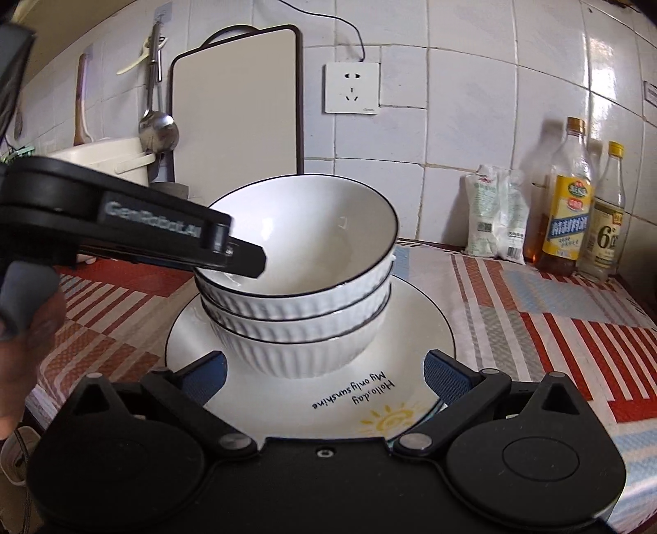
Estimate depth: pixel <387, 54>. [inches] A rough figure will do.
14 in
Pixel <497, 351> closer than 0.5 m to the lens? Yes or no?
Yes
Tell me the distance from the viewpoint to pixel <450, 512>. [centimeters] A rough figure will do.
4 cm
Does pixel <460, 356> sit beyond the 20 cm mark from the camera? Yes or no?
Yes
